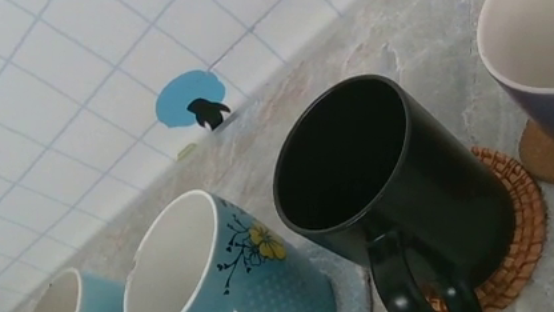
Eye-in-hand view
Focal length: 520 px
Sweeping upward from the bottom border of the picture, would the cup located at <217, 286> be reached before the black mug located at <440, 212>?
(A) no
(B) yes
(B)
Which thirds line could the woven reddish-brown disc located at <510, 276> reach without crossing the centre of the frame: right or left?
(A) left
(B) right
(B)
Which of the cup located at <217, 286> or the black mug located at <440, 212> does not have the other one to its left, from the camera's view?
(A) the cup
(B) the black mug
(A)
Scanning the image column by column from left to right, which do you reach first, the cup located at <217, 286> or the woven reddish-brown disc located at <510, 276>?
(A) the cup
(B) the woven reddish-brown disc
(A)
